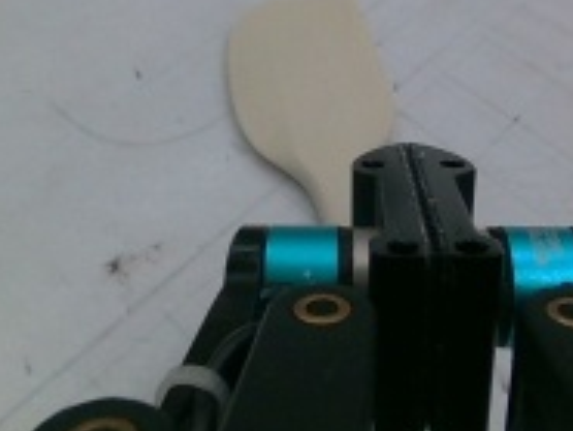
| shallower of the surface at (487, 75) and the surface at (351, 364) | the surface at (351, 364) |
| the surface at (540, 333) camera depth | 7 centimetres |
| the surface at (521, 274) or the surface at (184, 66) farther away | the surface at (184, 66) |
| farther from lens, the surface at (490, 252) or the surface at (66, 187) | the surface at (66, 187) |
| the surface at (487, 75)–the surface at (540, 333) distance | 13 centimetres |
